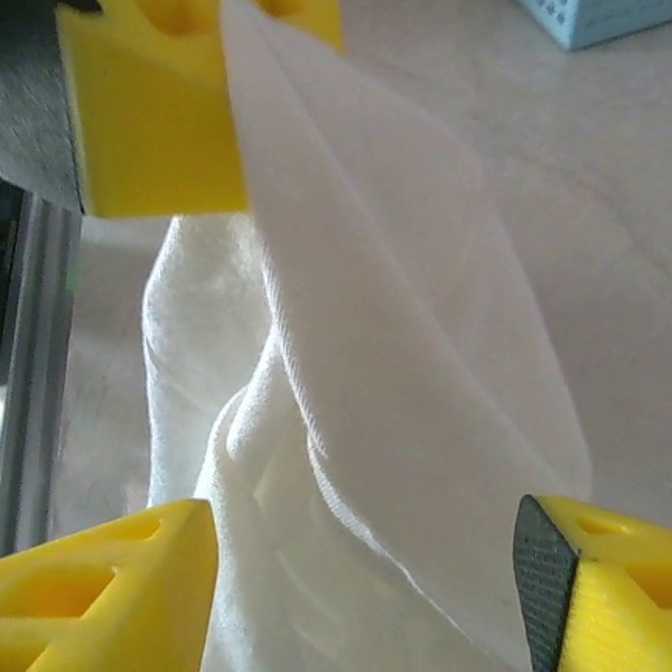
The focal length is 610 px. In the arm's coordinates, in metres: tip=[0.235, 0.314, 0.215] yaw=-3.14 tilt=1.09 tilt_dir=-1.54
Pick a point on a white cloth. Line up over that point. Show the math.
White cloth: pixel (400, 411)
Going straight down, the gripper lands at: (395, 665)
Offset right in the picture ≈ 0.006 m
Offset up in the picture ≈ 0.019 m
Picture right, in the arm's axes = (cos(yaw), sin(yaw)) = (cos(-3.14), sin(-3.14)) = (-1.000, -0.002)
Picture up, in the arm's axes = (-sin(yaw), cos(yaw)) = (0.002, -1.000)
Move = offset right · picture right + offset up · picture up = 0.006 · (-1.000, -0.002) + 0.019 · (0.002, -1.000) = (-0.006, -0.019) m
Target = tip + move = (0.235, 0.314) + (-0.006, -0.019) = (0.229, 0.295) m
Length of the move = √((-0.006)² + (-0.019)²) = 0.01992 m
Already lined up (within 0.02 m)? 0.01992 < 0.02, so yes
